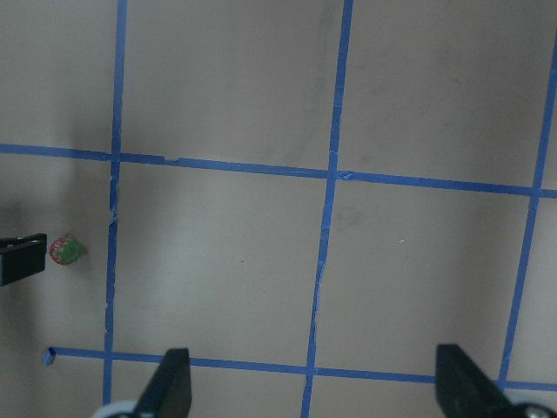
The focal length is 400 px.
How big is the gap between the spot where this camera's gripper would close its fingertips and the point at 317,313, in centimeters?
32.5

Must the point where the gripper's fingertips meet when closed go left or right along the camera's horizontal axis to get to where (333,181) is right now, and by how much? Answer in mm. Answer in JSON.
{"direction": "right", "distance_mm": 49}

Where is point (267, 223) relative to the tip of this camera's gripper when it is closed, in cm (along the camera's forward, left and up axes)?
(30.1, 2.6, 4.3)

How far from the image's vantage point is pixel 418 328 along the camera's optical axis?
482 millimetres

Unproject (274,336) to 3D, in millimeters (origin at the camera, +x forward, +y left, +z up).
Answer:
(481, 6, -150)

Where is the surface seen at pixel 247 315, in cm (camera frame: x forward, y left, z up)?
(47.7, 3.8, -12.4)

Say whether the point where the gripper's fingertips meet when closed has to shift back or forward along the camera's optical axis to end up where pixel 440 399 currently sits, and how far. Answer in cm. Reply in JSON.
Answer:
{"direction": "back", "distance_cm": 2.0}

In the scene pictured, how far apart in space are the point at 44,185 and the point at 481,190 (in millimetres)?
494

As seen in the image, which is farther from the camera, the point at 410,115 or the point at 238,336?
the point at 238,336

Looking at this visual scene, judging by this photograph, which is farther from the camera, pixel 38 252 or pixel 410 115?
pixel 410 115

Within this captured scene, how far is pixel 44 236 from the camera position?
1.348 feet

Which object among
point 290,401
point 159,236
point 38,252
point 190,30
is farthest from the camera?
point 290,401

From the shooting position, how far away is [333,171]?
0.45m

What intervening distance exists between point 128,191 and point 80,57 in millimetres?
151

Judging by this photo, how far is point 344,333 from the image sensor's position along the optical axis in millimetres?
481

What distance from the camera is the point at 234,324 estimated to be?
0.48 m

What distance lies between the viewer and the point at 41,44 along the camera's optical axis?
1.418 feet

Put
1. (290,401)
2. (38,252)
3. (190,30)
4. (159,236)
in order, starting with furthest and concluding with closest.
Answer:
(290,401) → (159,236) → (190,30) → (38,252)

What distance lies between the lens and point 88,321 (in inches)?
18.71

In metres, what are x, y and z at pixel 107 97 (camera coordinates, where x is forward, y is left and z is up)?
(0.441, 0.188, 0.123)

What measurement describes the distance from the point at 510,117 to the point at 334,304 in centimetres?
28.9

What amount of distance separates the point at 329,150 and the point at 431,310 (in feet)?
0.74

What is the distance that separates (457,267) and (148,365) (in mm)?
384

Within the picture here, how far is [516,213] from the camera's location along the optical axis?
0.46 metres

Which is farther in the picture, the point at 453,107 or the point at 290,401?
the point at 290,401

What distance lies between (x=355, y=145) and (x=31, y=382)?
47.7cm

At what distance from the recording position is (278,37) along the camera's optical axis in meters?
0.43
